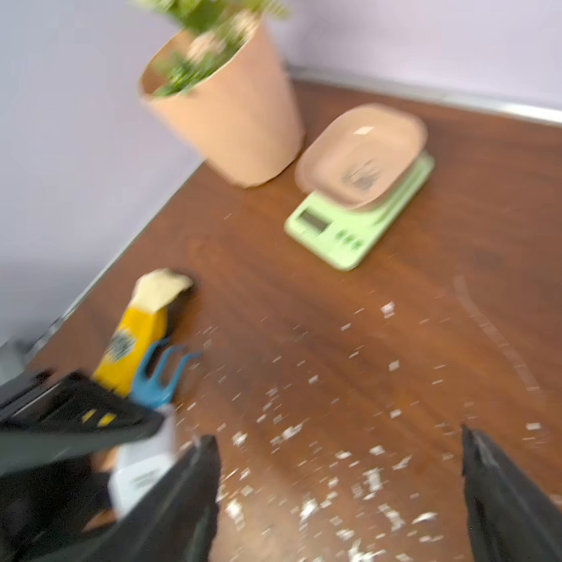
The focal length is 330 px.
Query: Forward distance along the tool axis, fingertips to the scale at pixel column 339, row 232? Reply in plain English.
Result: Moving straight along its axis, the tool tip reaches the level of the scale after 13.8 in.
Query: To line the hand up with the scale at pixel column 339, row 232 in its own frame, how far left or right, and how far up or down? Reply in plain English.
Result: To line the gripper up with the scale at pixel column 339, row 232 in its own frame, it should move 0.3 in to the right and 2.9 in down.
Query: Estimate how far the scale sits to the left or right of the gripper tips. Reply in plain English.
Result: Measured sideways from the fingers, the position of the scale is 0.3 in to the right.
